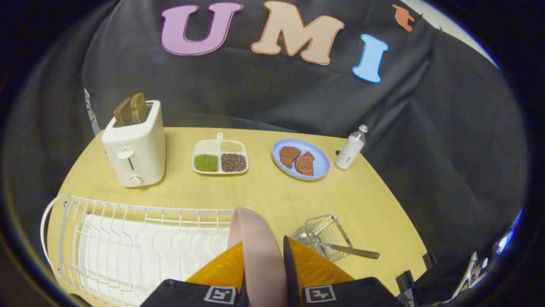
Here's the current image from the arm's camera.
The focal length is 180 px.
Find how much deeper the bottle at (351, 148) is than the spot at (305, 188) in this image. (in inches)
3.1
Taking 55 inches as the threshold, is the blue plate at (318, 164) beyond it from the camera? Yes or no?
no
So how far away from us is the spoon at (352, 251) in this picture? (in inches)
9.0
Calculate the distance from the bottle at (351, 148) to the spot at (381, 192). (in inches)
9.2
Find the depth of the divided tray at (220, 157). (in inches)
20.3
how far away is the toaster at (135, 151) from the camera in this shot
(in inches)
12.0
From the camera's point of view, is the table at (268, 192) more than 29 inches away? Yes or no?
no
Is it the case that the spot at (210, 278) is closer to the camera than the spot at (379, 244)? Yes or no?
yes
